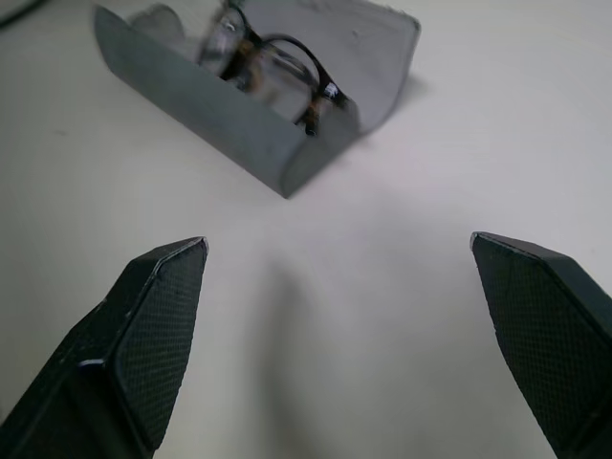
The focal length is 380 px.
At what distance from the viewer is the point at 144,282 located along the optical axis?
68 millimetres

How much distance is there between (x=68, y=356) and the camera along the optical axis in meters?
0.06

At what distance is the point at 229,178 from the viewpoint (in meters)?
0.18

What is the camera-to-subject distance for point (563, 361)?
6.5 centimetres

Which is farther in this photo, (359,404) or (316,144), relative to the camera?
(316,144)

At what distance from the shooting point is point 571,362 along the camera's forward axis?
6.3 centimetres

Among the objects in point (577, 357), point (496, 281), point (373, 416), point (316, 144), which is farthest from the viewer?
point (316, 144)

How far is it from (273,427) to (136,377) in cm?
6.9

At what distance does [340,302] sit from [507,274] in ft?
0.22

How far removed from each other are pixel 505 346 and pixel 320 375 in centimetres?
6.2

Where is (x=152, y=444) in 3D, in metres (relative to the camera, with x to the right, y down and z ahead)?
(-0.026, 0.037, 0.066)

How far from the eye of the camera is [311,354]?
131 mm

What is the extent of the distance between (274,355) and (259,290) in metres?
0.03

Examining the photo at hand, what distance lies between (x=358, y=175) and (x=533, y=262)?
0.372ft

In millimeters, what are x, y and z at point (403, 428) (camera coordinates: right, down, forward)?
(29, 57, 108)

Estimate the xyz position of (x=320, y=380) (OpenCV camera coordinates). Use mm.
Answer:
(6, 50, 125)

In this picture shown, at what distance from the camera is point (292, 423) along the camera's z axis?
0.12m

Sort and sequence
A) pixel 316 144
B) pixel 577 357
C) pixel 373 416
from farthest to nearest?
pixel 316 144 > pixel 373 416 > pixel 577 357

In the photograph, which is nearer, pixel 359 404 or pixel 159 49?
pixel 359 404

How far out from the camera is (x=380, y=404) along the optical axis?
11.7cm

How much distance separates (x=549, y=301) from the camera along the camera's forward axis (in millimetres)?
69

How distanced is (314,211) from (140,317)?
113 millimetres

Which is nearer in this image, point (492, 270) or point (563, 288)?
point (563, 288)
